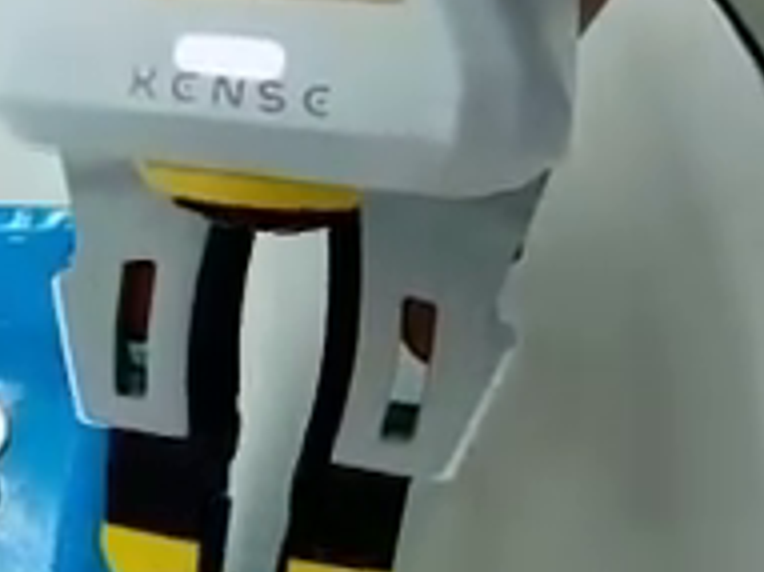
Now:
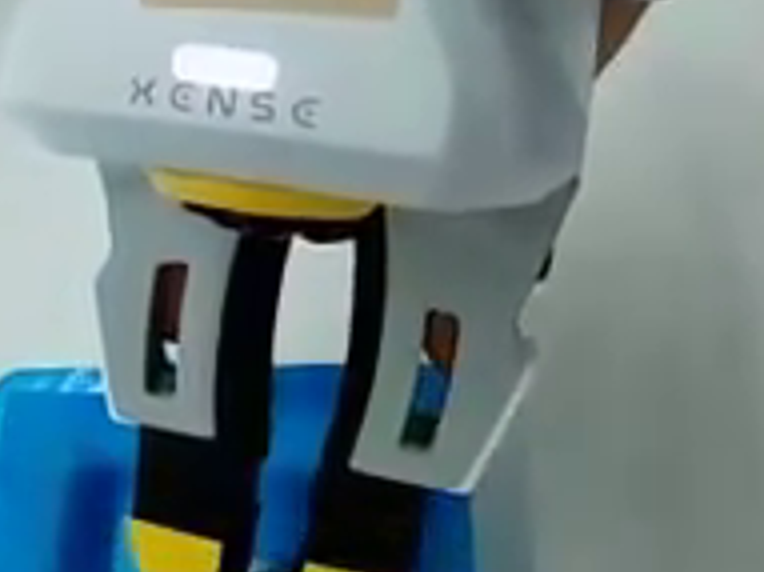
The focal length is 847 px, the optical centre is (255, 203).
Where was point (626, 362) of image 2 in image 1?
hidden
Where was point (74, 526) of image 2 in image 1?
out of view
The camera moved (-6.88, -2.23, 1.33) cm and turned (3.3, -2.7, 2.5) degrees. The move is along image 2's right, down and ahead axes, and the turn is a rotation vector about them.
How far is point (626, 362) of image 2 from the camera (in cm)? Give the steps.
Match in image 1: hidden, so can't triangulate
Depth ≈ 25.1 cm
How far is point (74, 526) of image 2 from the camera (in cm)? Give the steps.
Match in image 1: out of view, so can't triangulate
Depth ≈ 23.3 cm
